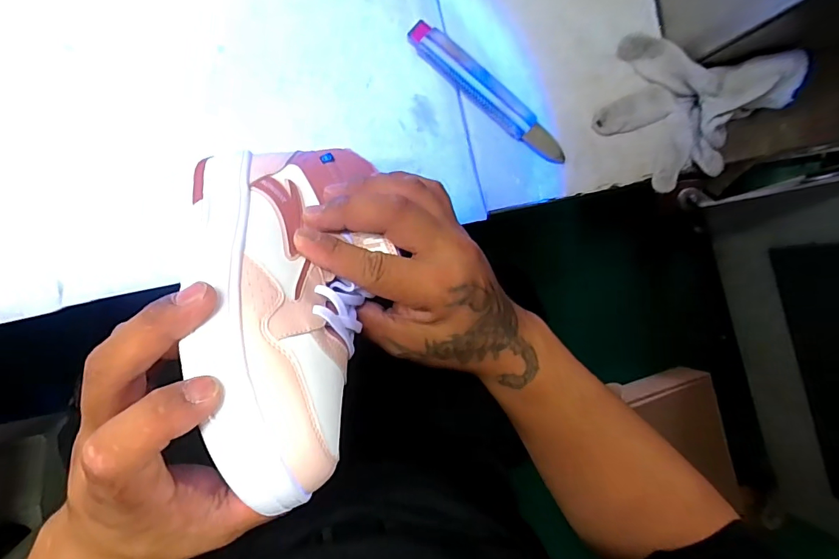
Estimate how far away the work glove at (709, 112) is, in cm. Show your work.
Endpoints: (592, 127), (807, 56)
True span ≈ 19.5 cm
Span in the image = √((807 - 592)² + (127 - 56)²) = 226 px
Focal length ≈ 450 px
Depth = focal length · true span / span in the image = 450 · 19.5 / 226 = 38.8 cm
